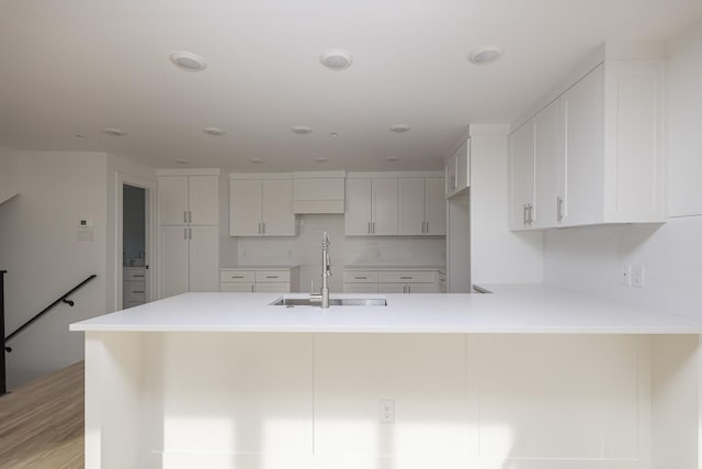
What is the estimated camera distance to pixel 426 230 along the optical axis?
529cm

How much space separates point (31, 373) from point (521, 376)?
5013 mm

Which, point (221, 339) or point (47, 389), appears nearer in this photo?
point (221, 339)

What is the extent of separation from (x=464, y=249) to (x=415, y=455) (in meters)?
2.55

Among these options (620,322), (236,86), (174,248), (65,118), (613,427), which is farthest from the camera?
(174,248)

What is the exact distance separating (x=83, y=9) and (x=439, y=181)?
14.4ft

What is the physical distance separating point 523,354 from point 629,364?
504 mm

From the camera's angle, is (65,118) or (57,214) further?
(57,214)

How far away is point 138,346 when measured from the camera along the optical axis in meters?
1.94

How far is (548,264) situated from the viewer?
10.2ft

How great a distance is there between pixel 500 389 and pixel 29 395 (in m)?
3.39

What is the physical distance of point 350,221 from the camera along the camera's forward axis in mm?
5367

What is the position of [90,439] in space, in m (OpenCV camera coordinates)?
(-1.13, 0.89, 1.61)

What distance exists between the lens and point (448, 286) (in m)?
4.11

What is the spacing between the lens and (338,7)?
1579 mm

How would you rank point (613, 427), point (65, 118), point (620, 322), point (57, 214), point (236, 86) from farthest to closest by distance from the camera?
point (57, 214)
point (65, 118)
point (236, 86)
point (613, 427)
point (620, 322)

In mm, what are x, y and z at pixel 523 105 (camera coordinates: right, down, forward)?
(1262, -937, 2707)

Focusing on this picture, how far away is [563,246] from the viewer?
9.43 ft

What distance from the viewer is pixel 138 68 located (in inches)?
83.4

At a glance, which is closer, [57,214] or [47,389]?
[47,389]

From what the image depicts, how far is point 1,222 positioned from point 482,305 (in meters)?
5.06

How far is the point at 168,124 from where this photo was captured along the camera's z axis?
3102mm

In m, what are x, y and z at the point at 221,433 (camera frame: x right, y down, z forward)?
(-0.69, 1.05, 1.97)
